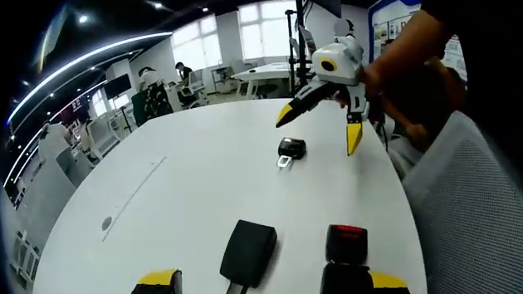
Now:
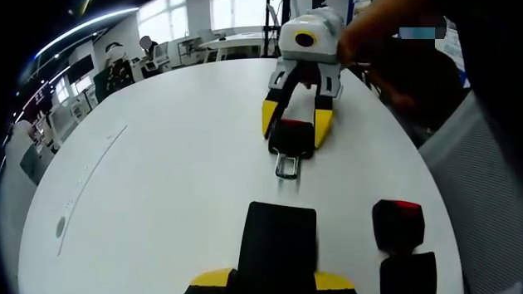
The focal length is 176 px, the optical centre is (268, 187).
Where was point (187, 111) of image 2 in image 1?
[213, 151]
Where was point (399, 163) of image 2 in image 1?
[372, 196]
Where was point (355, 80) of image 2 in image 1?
hidden
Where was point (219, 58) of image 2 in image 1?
[250, 89]
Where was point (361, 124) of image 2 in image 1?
[346, 164]
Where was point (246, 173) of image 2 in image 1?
[246, 202]
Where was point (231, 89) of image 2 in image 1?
[249, 133]
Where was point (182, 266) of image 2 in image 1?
[196, 253]
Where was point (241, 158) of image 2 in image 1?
[244, 191]
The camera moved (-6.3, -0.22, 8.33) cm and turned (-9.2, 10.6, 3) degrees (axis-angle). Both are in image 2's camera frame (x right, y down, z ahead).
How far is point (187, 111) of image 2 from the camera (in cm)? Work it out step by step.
Match in image 1: (213, 151)
Lens distortion: too large to triangulate
Estimated depth ≈ 27.1 cm
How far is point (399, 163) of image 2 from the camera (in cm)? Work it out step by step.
Match in image 1: (372, 196)
Lens distortion: too large to triangulate
Estimated depth ≈ 19.5 cm
